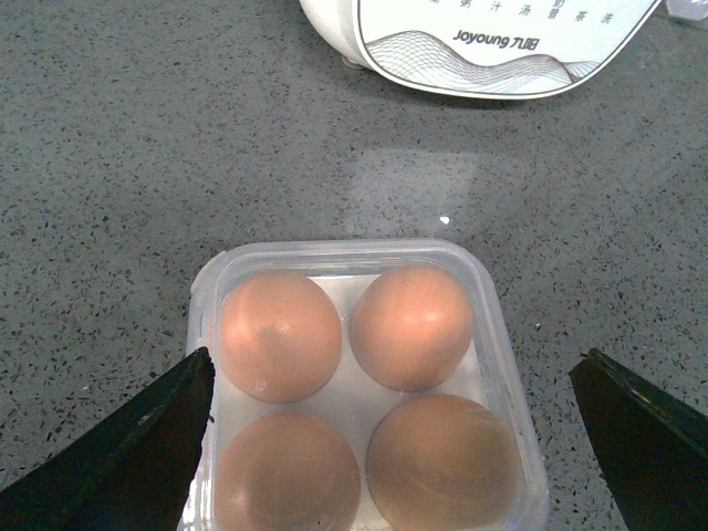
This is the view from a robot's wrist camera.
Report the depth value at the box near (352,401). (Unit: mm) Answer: 152 millimetres, roughly.
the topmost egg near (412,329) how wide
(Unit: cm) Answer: My estimate is 3.8 centimetres.
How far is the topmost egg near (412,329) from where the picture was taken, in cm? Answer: Looks like 14.0 centimetres.
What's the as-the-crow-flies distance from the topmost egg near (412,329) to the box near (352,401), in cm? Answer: Estimated: 3.5 centimetres.
